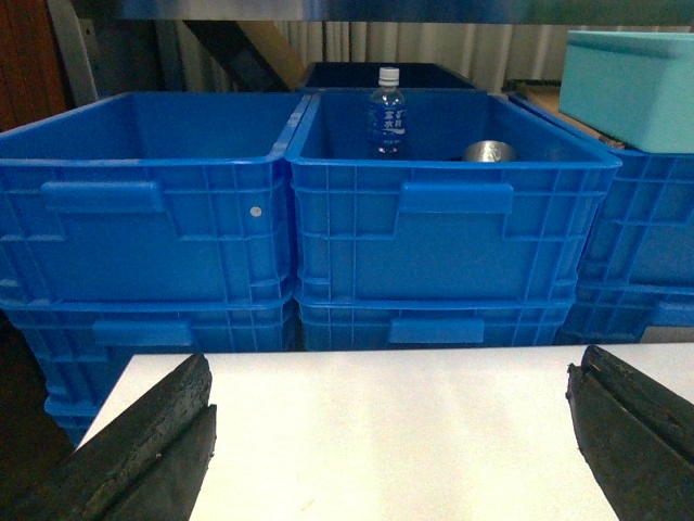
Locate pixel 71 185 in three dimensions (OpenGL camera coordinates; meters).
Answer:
(-0.253, 0.077, -0.388)

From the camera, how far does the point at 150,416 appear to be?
80 mm

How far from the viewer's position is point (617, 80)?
47.4 cm

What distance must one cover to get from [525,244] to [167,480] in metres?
0.42

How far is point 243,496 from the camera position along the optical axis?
34.5cm

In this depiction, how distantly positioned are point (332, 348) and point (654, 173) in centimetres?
39.2

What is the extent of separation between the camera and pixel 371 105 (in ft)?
2.27

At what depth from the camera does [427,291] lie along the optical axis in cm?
47.7

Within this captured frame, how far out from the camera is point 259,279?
457mm

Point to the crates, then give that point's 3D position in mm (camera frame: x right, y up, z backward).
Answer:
(445, 217), at (86, 53, -428)

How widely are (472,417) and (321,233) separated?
0.23 metres

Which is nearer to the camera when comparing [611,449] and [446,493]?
[611,449]

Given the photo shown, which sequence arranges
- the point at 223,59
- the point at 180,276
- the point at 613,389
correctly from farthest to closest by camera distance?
the point at 223,59 > the point at 180,276 > the point at 613,389

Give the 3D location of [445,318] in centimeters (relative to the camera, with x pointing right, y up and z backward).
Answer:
(9.8, -5.2, -48.9)

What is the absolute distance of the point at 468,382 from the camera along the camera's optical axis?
0.45 metres

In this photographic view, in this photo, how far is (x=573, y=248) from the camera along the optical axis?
45.9cm

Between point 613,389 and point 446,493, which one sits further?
point 446,493

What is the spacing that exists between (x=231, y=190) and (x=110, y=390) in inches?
12.50
